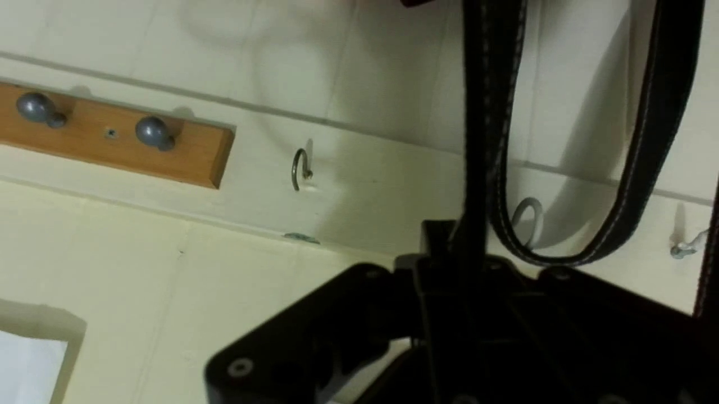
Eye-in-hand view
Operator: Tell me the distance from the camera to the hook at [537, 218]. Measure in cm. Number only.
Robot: 30.2
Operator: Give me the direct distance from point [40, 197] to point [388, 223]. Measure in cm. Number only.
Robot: 26.0
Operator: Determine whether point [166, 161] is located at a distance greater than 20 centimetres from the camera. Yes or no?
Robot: Yes.
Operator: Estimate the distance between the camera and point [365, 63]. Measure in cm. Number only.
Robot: 35.1
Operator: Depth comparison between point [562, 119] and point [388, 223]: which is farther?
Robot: point [562, 119]
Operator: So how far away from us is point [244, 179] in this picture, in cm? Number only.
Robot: 30.3
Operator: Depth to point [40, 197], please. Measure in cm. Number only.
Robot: 30.7
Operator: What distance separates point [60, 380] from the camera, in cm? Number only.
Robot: 28.0
